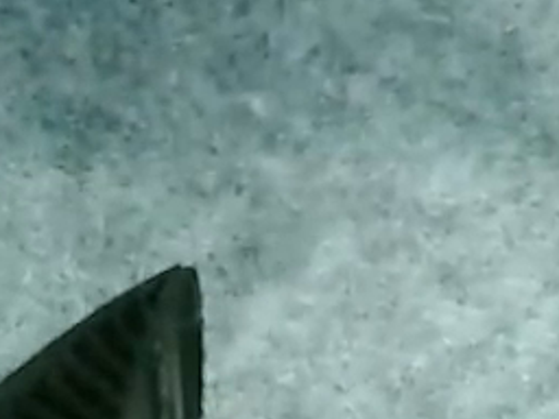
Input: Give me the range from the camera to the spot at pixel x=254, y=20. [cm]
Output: approximately 13.7 cm
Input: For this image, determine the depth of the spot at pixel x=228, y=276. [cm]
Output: approximately 15.0 cm
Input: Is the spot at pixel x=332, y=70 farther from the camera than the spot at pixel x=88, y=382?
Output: yes
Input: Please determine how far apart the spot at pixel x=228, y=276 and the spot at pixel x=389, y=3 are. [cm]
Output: approximately 4.7 cm
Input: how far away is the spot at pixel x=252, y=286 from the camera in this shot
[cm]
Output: approximately 15.0 cm
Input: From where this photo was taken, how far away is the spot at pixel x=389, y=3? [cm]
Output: approximately 13.7 cm
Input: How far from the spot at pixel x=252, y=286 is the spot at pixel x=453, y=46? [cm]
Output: approximately 4.7 cm
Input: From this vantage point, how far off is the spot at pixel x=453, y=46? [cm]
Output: approximately 13.9 cm
